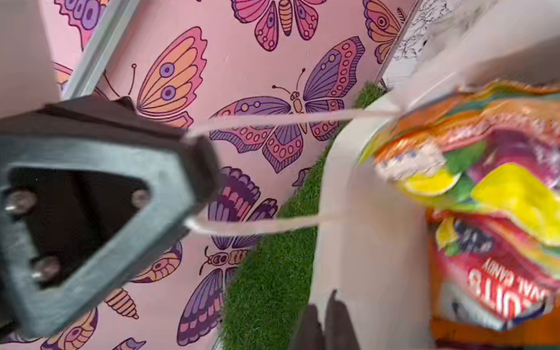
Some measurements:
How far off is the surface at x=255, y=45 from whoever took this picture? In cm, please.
62.1 cm.
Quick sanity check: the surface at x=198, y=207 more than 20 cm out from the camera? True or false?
False.
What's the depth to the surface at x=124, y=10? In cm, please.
51.8 cm.
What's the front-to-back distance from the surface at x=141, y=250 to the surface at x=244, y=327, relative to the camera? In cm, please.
59.0 cm.
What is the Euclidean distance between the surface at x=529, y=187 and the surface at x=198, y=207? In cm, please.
11.0 cm.
